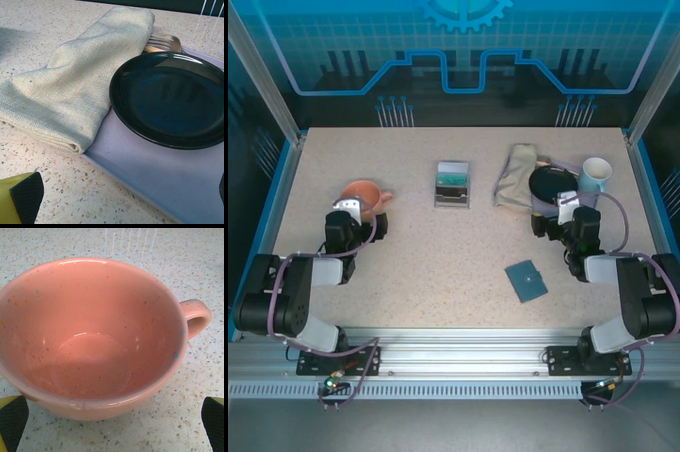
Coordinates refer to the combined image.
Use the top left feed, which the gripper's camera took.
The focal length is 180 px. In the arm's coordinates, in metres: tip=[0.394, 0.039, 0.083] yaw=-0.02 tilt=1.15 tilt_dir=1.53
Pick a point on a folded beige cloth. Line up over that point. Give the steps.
Folded beige cloth: at (67, 88)
Spot straight below the gripper: (127, 213)
Error right in the picture ≈ -0.068 m
Error up in the picture ≈ 0.119 m
Picture right, in the arm's axes = (cos(yaw), sin(yaw)) = (cos(-0.02), sin(-0.02)) = (1.000, -0.020)
Picture up, in the arm's axes = (-sin(yaw), cos(yaw)) = (0.020, 1.000)
Move = error right · picture right + error up · picture up = -0.068 · (1.000, -0.020) + 0.119 · (0.020, 1.000) = (-0.066, 0.120) m
Target = tip + move = (0.394, 0.039) + (-0.066, 0.120) = (0.328, 0.159) m
Length of the move = √((-0.066)² + 0.120²) = 0.137 m
Lined up to begin with (within 0.02 m)? 0.137 ≥ 0.02, so no
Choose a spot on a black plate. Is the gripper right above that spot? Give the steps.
Black plate: at (177, 98)
Spot straight below the gripper: (127, 213)
Error right in the picture ≈ 0.057 m
Error up in the picture ≈ 0.116 m
Picture right, in the arm's axes = (cos(yaw), sin(yaw)) = (cos(-0.02), sin(-0.02)) = (1.000, -0.020)
Picture up, in the arm's axes = (-sin(yaw), cos(yaw)) = (0.020, 1.000)
Move = error right · picture right + error up · picture up = 0.057 · (1.000, -0.020) + 0.116 · (0.020, 1.000) = (0.059, 0.115) m
Target = tip + move = (0.394, 0.039) + (0.059, 0.115) = (0.453, 0.154) m
Length of the move = √(0.059² + 0.115²) = 0.129 m
Lined up (within 0.02 m)? 0.129 ≥ 0.02, so no
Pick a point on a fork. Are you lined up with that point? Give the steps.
Fork: at (165, 43)
Spot straight below the gripper: (127, 213)
Error right in the picture ≈ 0.056 m
Error up in the picture ≈ 0.224 m
Picture right, in the arm's axes = (cos(yaw), sin(yaw)) = (cos(-0.02), sin(-0.02)) = (1.000, -0.020)
Picture up, in the arm's axes = (-sin(yaw), cos(yaw)) = (0.020, 1.000)
Move = error right · picture right + error up · picture up = 0.056 · (1.000, -0.020) + 0.224 · (0.020, 1.000) = (0.060, 0.223) m
Target = tip + move = (0.394, 0.039) + (0.060, 0.223) = (0.454, 0.262) m
Length of the move = √(0.060² + 0.223²) = 0.231 m
Lined up (within 0.02 m)? 0.231 ≥ 0.02, so no
